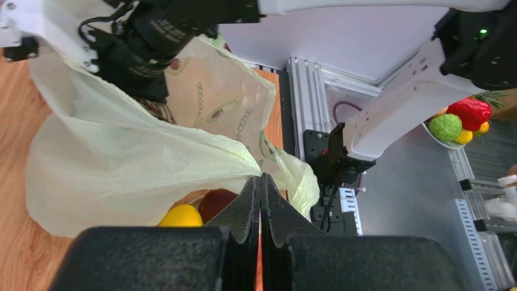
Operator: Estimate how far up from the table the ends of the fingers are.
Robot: 31cm
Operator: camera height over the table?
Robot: 44cm
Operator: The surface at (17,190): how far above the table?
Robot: 0cm
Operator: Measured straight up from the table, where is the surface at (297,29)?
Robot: 7cm
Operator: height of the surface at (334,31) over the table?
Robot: 10cm
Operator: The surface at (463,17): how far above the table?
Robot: 36cm
